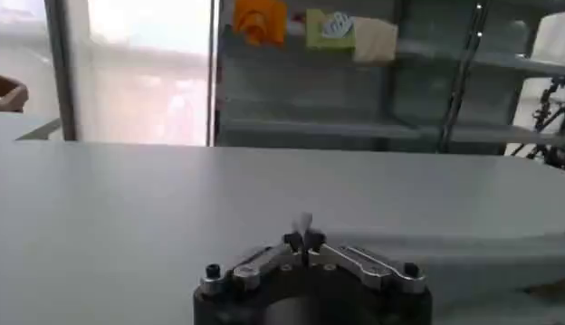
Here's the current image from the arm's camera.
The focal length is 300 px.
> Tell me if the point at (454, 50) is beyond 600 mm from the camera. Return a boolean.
true
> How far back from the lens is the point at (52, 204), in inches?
13.2 in
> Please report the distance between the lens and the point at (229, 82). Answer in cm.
143.5 cm
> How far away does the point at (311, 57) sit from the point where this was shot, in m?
1.490 m
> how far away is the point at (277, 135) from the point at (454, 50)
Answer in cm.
85.7 cm
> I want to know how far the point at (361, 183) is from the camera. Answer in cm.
50.2 cm
